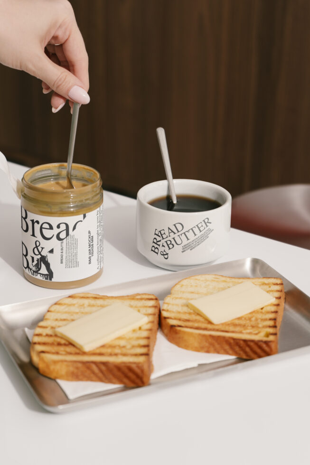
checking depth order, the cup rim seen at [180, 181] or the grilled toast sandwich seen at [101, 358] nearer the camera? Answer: The grilled toast sandwich
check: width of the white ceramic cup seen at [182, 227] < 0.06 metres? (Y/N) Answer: N
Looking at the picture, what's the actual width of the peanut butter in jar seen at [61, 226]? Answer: 8 centimetres
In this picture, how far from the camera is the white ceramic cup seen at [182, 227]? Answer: 80 centimetres
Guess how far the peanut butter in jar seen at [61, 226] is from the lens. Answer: 75 centimetres
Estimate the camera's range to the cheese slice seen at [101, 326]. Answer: 68 centimetres
